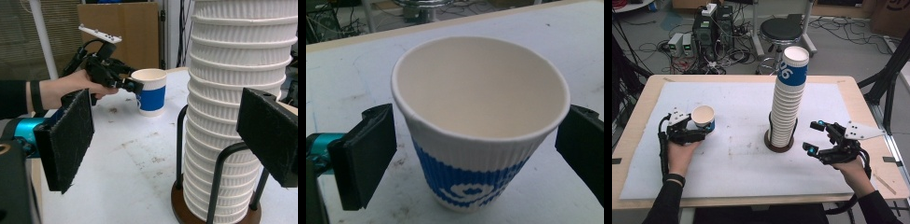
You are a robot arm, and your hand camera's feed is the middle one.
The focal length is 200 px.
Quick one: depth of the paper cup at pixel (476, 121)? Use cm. around 12.6 cm
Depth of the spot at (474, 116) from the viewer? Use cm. around 12.5 cm
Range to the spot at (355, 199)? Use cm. around 7.0 cm
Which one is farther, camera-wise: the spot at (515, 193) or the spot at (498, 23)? the spot at (498, 23)
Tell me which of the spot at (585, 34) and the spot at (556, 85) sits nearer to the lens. the spot at (556, 85)
